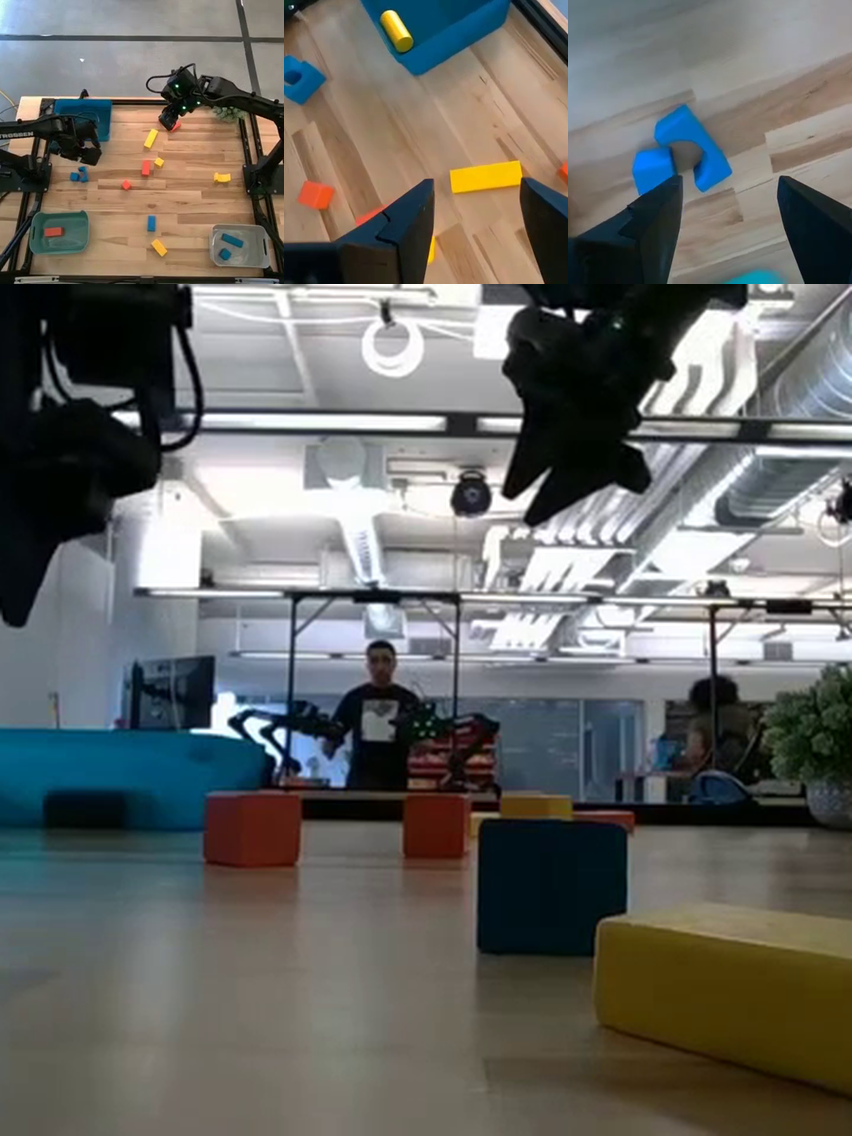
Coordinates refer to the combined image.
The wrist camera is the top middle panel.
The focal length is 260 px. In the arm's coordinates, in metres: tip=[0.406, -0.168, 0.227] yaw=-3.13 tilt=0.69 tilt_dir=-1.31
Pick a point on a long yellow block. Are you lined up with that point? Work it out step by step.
Long yellow block: pixel (486, 175)
Where the gripper would land, going straight down: (499, 213)
Error right in the picture ≈ -0.014 m
Error up in the picture ≈ 0.045 m
Picture right, in the arm's axes = (cos(yaw), sin(yaw)) = (cos(-3.13), sin(-3.13)) = (-1.000, -0.012)
Picture up, in the arm's axes = (-sin(yaw), cos(yaw)) = (0.012, -1.000)
Move = error right × picture right + error up × picture up = -0.014 × (-1.000, -0.012) + 0.045 × (0.012, -1.000) = (0.015, -0.045) m
Goal = tip + move = (0.406, -0.168) + (0.015, -0.045) = (0.421, -0.213) m
Length of the move = √(0.015² + (-0.045)²) = 0.047 m
Lined up (within 0.02 m)? 0.047 ≥ 0.02, so no
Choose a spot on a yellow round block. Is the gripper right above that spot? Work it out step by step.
Yellow round block: pixel (396, 29)
Where the gripper would land, going straight down: (499, 213)
Error right in the picture ≈ -0.141 m
Error up in the picture ≈ 0.266 m
Picture right, in the arm's axes = (cos(yaw), sin(yaw)) = (cos(-3.13), sin(-3.13)) = (-1.000, -0.012)
Picture up, in the arm's axes = (-sin(yaw), cos(yaw)) = (0.012, -1.000)
Move = error right × picture right + error up × picture up = -0.141 × (-1.000, -0.012) + 0.266 × (0.012, -1.000) = (0.144, -0.264) m
Goal = tip + move = (0.406, -0.168) + (0.144, -0.264) = (0.550, -0.432) m
Length of the move = √(0.144² + (-0.264)²) = 0.301 m
Lined up (within 0.02 m)? 0.301 ≥ 0.02, so no
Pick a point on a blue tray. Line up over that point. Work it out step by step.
Blue tray: pixel (459, 29)
Where the gripper would land, going straight down: (499, 213)
Error right in the picture ≈ -0.040 m
Error up in the picture ≈ 0.232 m
Picture right, in the arm's axes = (cos(yaw), sin(yaw)) = (cos(-3.13), sin(-3.13)) = (-1.000, -0.012)
Picture up, in the arm's axes = (-sin(yaw), cos(yaw)) = (0.012, -1.000)
Move = error right × picture right + error up × picture up = -0.040 × (-1.000, -0.012) + 0.232 × (0.012, -1.000) = (0.043, -0.232) m
Goal = tip + move = (0.406, -0.168) + (0.043, -0.232) = (0.449, -0.400) m
Length of the move = √(0.043² + (-0.232)²) = 0.236 m
Lined up already (within 0.02 m)? 0.236 ≥ 0.02, so no
